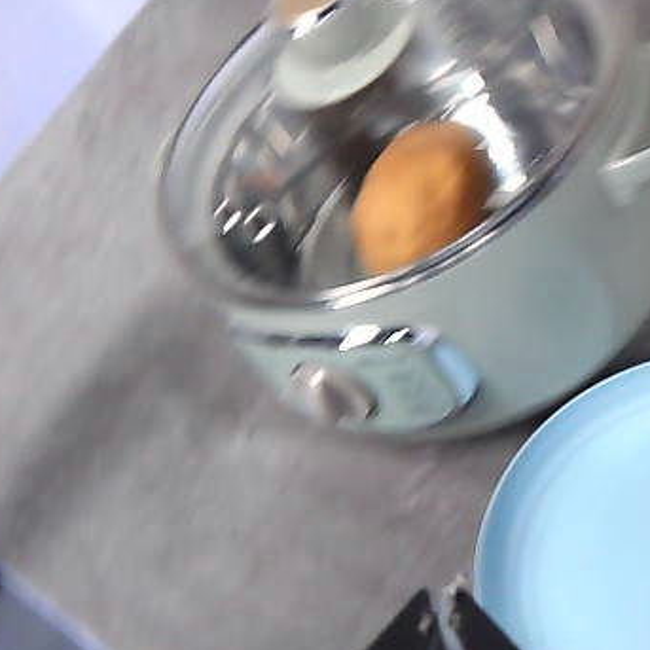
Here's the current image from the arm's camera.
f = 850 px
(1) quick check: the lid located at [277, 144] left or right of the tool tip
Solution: left
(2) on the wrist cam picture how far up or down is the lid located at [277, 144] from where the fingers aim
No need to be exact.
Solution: up: 57 mm
